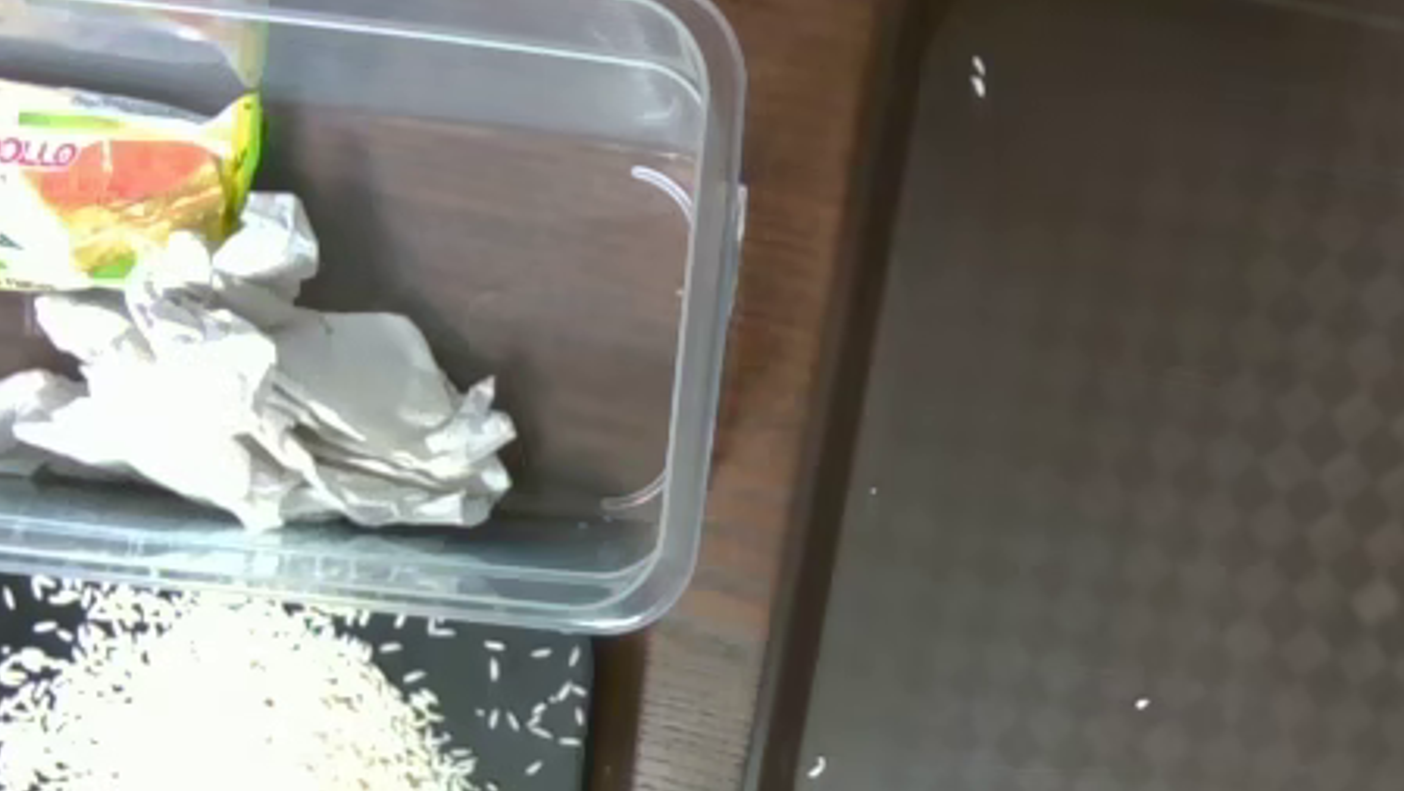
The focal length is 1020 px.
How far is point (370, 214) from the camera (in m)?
0.298
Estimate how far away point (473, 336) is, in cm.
30.1
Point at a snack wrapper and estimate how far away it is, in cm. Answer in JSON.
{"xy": [17, 182], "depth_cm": 27.7}
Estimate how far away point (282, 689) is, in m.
0.311
